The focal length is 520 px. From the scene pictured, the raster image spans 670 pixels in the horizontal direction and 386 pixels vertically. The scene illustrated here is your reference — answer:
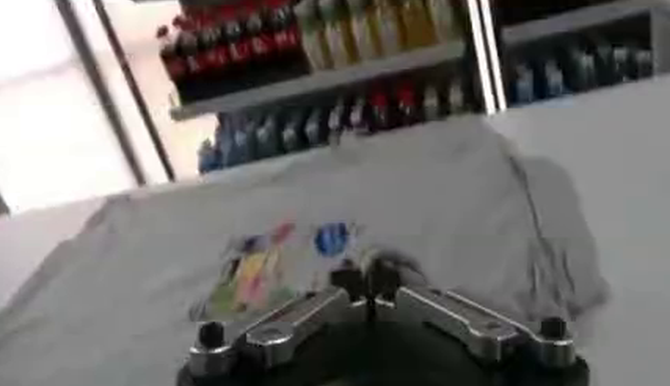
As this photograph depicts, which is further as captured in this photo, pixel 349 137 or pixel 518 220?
pixel 349 137

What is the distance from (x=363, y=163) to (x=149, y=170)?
204.5 cm

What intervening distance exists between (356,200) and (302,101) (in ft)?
3.961

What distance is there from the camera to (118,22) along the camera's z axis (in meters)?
2.178

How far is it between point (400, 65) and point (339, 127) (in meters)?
0.256

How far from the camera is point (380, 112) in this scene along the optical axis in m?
1.465

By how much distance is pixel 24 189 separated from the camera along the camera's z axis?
2705mm

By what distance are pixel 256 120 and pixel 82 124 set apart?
117.9cm

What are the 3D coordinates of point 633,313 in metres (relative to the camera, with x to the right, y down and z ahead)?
(0.184, 0.074, 0.316)

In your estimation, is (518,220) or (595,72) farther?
(595,72)

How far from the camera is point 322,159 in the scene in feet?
2.276

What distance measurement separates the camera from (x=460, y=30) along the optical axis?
4.374 ft

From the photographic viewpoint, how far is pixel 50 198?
8.858ft

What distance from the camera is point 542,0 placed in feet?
4.237

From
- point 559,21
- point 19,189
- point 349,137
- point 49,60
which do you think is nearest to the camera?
point 559,21

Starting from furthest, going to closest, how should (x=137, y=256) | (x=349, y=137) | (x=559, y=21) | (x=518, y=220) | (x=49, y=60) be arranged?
(x=49, y=60), (x=349, y=137), (x=559, y=21), (x=137, y=256), (x=518, y=220)

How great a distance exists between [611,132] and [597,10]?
2.788 ft

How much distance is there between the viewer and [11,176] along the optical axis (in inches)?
105.55

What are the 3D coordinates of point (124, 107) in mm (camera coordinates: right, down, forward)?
(-944, -385, 2349)

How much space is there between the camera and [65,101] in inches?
94.92

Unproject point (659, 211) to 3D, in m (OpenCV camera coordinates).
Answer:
(0.253, 0.014, 0.395)

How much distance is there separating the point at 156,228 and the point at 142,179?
194.6 centimetres

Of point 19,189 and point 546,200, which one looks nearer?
point 546,200
